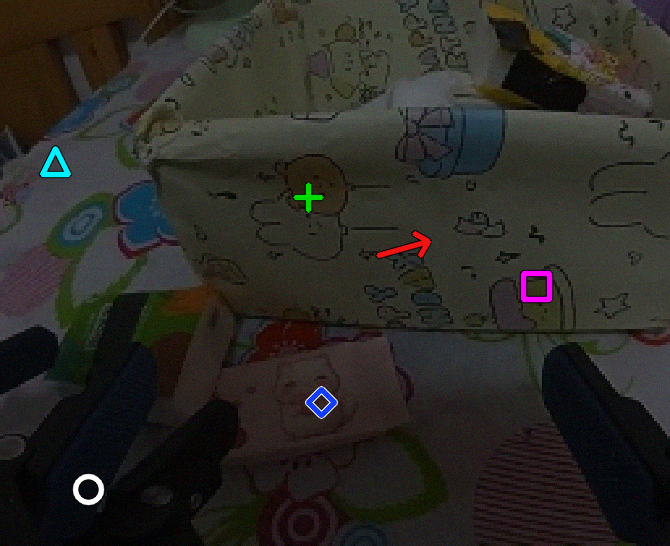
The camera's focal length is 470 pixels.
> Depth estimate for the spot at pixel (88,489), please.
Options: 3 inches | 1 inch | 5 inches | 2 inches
3 inches
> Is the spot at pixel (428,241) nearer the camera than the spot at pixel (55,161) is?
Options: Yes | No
Yes
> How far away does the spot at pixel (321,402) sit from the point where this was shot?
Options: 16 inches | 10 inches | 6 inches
6 inches
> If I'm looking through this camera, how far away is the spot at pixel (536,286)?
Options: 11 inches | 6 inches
6 inches
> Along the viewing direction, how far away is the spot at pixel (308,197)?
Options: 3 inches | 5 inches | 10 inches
5 inches
